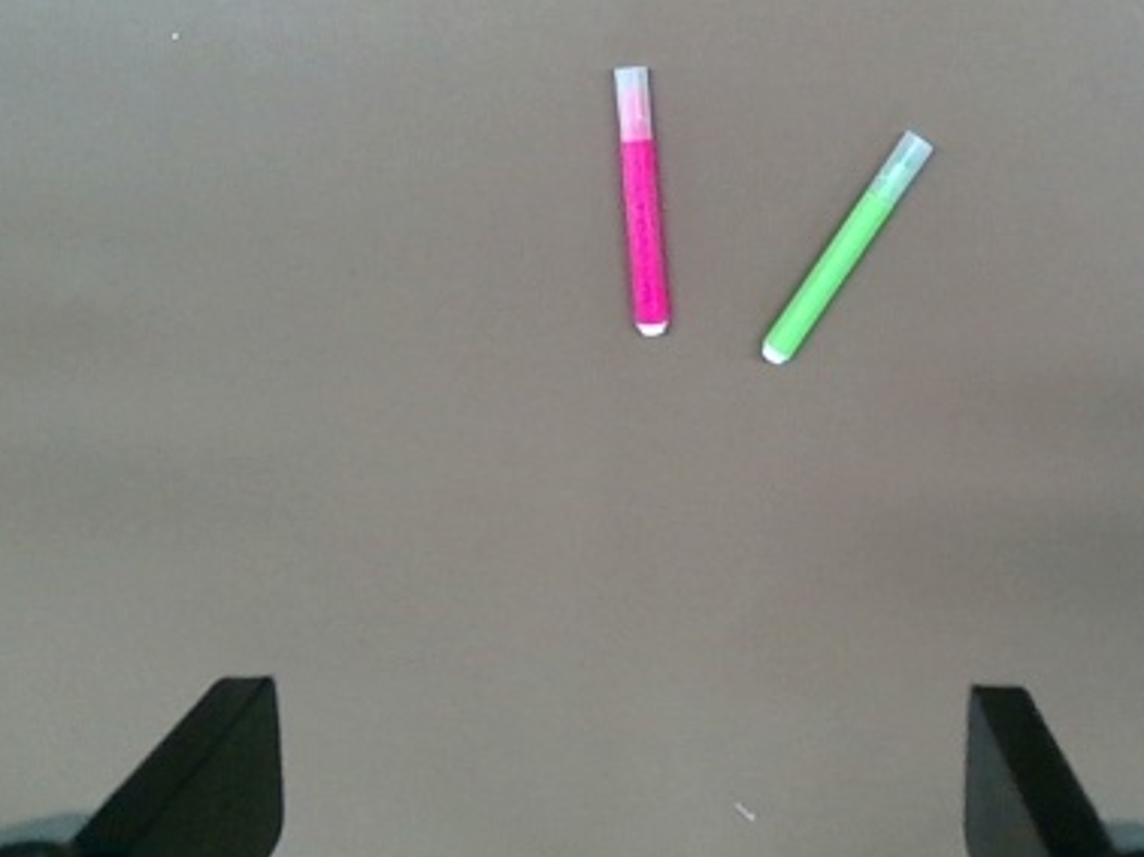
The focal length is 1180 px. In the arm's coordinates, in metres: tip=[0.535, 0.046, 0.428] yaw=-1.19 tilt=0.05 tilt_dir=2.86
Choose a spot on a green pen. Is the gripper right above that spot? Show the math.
Green pen: at (836, 261)
Where the gripper would land: (708, 275)
Offset right in the image ≈ 0.064 m
Offset up in the image ≈ 0.008 m
Image right, in the arm's axes = (cos(yaw), sin(yaw)) = (cos(-1.19), sin(-1.19)) = (0.372, -0.928)
Image up, in the arm's axes = (-sin(yaw), cos(yaw)) = (0.928, 0.372)
Move = offset right · image right + offset up · image up = 0.064 · (0.372, -0.928) + 0.008 · (0.928, 0.372) = (0.031, -0.056) m
New position = tip + move = (0.535, 0.046) + (0.031, -0.056) = (0.566, -0.010) m
Length of the move = √(0.031² + (-0.056)²) = 0.064 m
Lined up (within 0.02 m)? 0.064 ≥ 0.02, so no
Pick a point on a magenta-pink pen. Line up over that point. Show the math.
Magenta-pink pen: at (634, 80)
Where the gripper would land: (708, 275)
Offset right in the image ≈ -0.035 m
Offset up in the image ≈ 0.097 m
Image right, in the arm's axes = (cos(yaw), sin(yaw)) = (cos(-1.19), sin(-1.19)) = (0.372, -0.928)
Image up, in the arm's axes = (-sin(yaw), cos(yaw)) = (0.928, 0.372)
Move = offset right · image right + offset up · image up = -0.035 · (0.372, -0.928) + 0.097 · (0.928, 0.372) = (0.077, 0.069) m
New position = tip + move = (0.535, 0.046) + (0.077, 0.069) = (0.612, 0.115) m
Length of the move = √(0.077² + 0.069²) = 0.103 m
Lined up before moving (within 0.02 m)? 0.103 ≥ 0.02, so no
